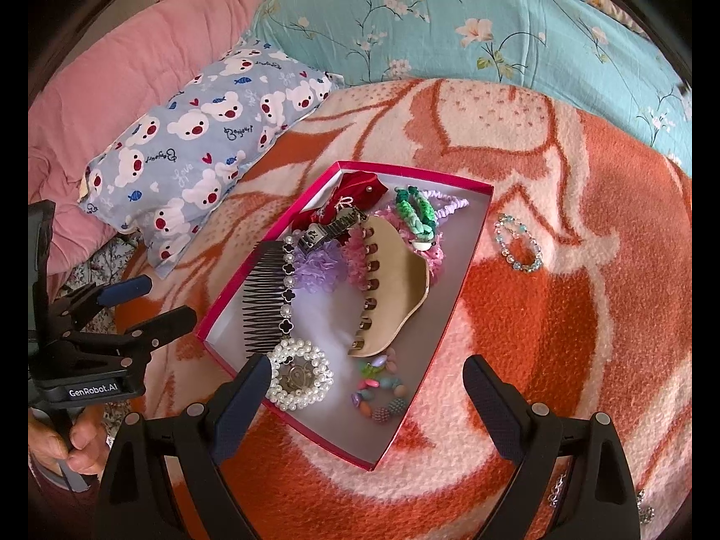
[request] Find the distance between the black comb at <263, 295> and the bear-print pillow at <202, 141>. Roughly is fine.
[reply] about 32 centimeters
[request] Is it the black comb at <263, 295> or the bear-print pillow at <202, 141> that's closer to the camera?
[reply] the black comb
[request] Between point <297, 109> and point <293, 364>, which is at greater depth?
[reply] point <297, 109>
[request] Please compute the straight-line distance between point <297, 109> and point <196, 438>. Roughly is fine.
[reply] about 56 centimeters
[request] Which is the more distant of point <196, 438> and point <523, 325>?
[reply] point <523, 325>
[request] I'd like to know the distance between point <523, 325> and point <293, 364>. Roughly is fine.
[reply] about 20 centimeters
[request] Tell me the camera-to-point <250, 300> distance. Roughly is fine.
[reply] about 22 centimeters
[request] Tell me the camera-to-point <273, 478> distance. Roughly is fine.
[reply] about 15 centimeters
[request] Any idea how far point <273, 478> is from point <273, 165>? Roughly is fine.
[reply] about 46 centimeters
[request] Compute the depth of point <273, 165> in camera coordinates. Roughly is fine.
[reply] about 41 centimeters
